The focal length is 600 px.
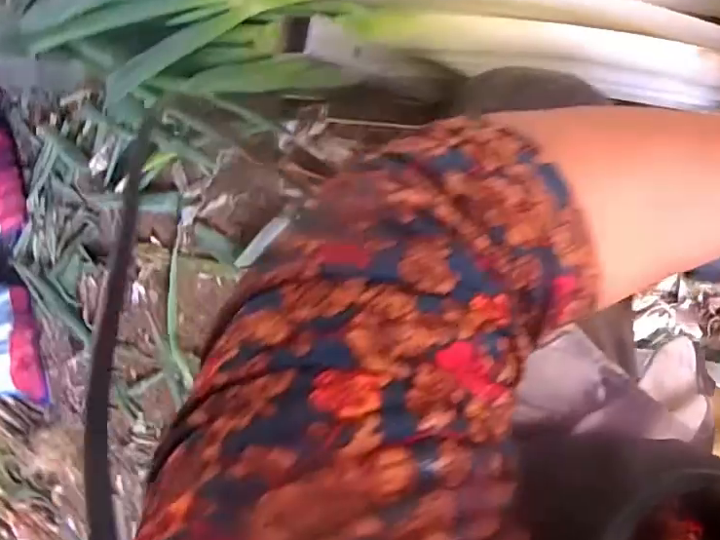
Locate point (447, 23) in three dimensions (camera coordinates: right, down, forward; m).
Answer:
(0.052, -0.174, 0.401)

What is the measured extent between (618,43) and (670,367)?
0.23 metres

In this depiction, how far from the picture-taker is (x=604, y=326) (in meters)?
0.30

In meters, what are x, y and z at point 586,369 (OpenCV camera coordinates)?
(0.123, 0.055, 0.309)

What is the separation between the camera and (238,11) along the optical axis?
44.2cm

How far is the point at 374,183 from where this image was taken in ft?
0.69

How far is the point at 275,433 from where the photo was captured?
14.8 centimetres

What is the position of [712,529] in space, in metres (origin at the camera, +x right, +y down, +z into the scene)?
(0.151, 0.122, 0.220)

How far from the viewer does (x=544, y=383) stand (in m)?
0.31

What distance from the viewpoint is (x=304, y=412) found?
0.15m

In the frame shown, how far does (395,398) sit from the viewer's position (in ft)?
0.53

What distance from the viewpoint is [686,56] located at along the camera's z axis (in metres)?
0.35

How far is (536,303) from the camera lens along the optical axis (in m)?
0.22
